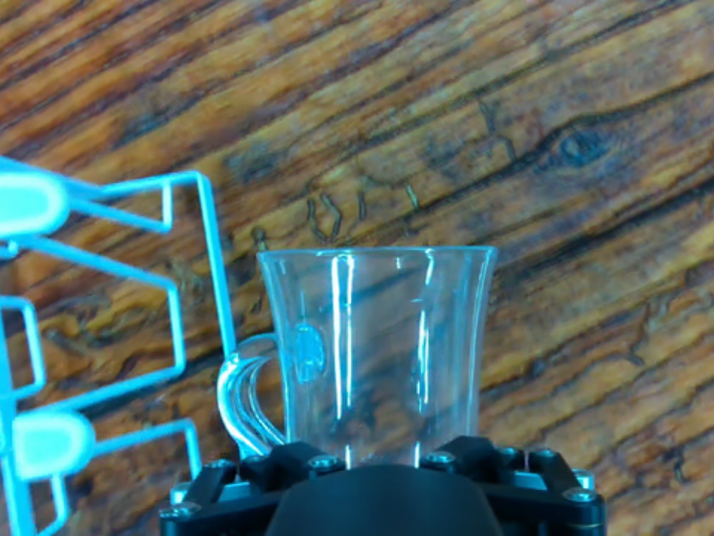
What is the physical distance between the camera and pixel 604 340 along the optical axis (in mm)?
347

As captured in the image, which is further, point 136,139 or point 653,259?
point 136,139

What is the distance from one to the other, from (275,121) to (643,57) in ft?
0.652

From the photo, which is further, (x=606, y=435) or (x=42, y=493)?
(x=42, y=493)

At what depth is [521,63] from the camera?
0.358m

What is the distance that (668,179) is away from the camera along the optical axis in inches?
13.65

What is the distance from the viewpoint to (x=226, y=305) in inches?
14.54

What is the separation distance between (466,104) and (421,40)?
1.68 inches

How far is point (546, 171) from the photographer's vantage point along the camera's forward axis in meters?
0.355

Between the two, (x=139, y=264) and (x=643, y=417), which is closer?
(x=643, y=417)

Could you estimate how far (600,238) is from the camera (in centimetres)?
34.9

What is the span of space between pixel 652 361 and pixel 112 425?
0.292 metres

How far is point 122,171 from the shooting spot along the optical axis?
381 millimetres

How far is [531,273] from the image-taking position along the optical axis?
35.3cm

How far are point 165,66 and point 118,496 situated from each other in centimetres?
23.8

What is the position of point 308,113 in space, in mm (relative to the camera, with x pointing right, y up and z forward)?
(-26, 84, 370)

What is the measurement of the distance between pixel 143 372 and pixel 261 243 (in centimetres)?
9.6

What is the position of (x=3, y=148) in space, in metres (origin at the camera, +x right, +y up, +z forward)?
(-0.199, 0.067, 0.390)

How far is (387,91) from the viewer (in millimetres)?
366

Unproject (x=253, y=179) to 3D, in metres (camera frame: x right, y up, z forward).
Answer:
(-0.057, 0.049, 0.372)

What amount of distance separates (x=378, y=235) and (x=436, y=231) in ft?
0.103
